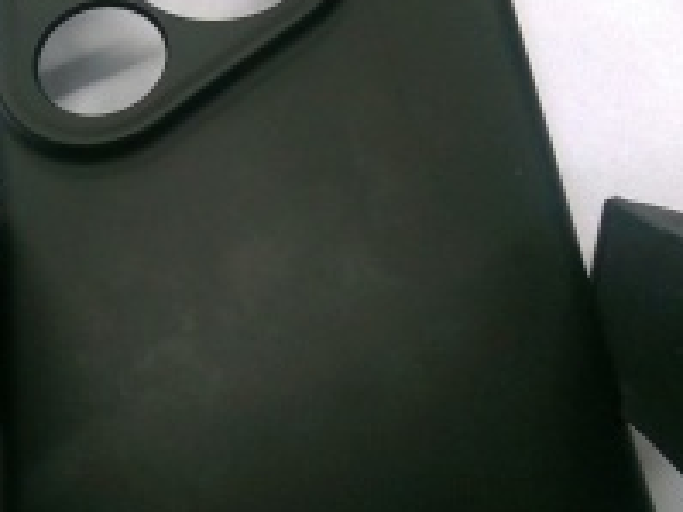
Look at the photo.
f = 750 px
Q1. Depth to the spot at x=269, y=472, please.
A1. ~83 mm

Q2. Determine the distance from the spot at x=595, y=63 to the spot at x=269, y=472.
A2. ~81 mm

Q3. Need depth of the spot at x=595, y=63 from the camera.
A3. ~122 mm

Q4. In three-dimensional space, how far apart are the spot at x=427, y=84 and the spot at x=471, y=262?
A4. ~24 mm

